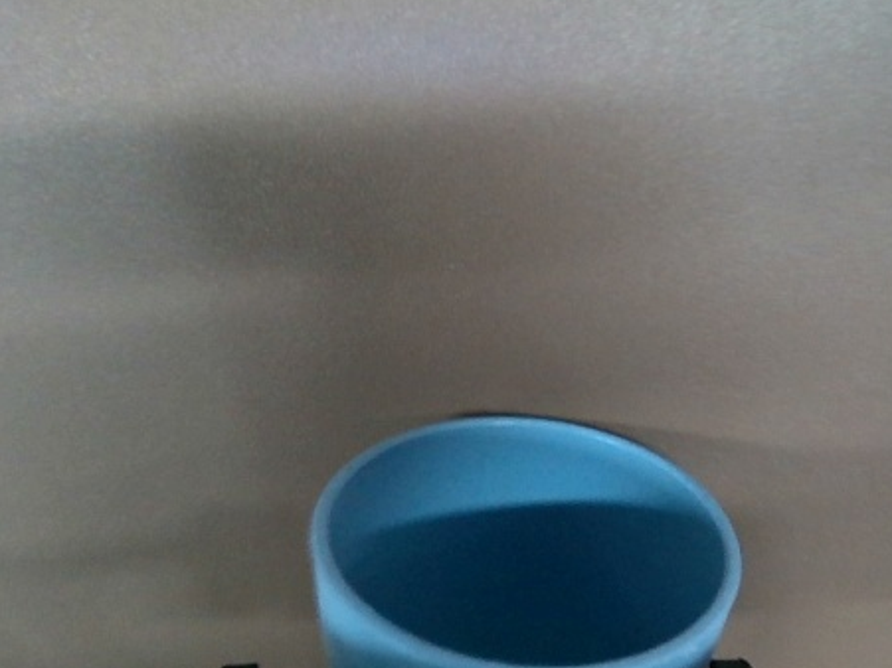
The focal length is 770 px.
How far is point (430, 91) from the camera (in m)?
0.147
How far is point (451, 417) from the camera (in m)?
0.175
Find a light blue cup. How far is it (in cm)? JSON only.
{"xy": [527, 580], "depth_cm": 18.6}
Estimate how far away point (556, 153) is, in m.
0.152
